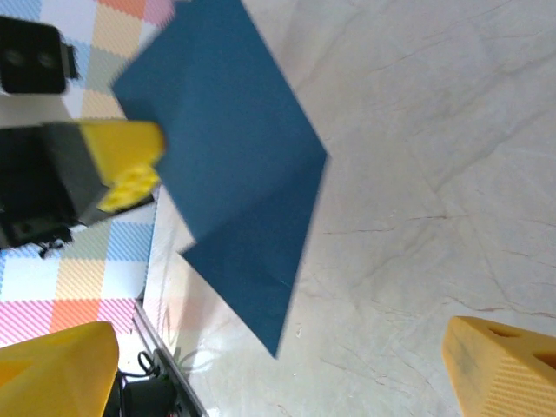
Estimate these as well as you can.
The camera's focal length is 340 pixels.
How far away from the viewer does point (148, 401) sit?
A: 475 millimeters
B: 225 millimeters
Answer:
A: 475 millimeters
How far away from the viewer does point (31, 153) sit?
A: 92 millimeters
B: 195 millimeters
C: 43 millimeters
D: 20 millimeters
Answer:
B: 195 millimeters
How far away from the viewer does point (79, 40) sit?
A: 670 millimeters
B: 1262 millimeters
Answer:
A: 670 millimeters
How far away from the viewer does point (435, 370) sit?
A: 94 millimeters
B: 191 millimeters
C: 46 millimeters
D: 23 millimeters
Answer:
B: 191 millimeters
